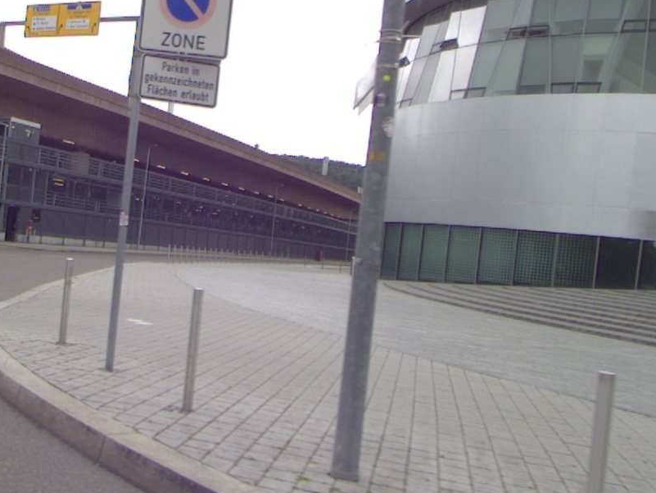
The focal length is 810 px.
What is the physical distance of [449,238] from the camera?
5341cm

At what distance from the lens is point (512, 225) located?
50708mm

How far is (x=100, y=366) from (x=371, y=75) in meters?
3.95

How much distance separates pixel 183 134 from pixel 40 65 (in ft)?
69.3

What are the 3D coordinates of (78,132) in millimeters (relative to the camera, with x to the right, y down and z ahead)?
(-20408, -9045, 63881)

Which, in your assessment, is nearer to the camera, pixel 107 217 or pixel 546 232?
pixel 546 232

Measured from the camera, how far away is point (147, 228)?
65.6 meters

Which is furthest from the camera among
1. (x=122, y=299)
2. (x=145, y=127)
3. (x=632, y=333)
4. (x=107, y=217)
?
(x=145, y=127)

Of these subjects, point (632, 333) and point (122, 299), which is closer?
point (122, 299)

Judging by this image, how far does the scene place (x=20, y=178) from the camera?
5043cm

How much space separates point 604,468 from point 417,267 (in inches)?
1921

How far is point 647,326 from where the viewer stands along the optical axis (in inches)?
1134

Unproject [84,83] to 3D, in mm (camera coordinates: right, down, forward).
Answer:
(-17896, -11604, 57519)

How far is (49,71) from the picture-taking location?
53.6m

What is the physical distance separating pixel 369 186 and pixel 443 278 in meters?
48.8

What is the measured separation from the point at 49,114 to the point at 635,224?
40756 mm

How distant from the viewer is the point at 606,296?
4130cm

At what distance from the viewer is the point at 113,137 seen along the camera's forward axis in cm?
6879

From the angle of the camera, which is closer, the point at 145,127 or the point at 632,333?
the point at 632,333

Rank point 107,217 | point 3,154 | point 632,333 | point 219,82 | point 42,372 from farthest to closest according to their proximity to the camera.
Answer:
1. point 107,217
2. point 3,154
3. point 632,333
4. point 219,82
5. point 42,372

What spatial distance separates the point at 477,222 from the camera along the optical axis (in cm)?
5200

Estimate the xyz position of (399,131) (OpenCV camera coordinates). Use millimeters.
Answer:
(413, -676, 5128)

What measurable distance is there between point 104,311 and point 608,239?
3982 centimetres
